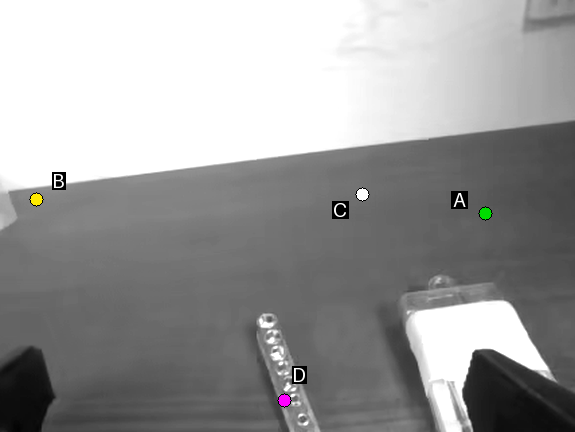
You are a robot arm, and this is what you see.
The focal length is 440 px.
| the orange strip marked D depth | 0.27 metres |
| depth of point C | 0.50 metres |
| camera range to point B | 0.58 metres |
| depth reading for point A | 0.45 metres |
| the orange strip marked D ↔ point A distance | 0.29 metres |
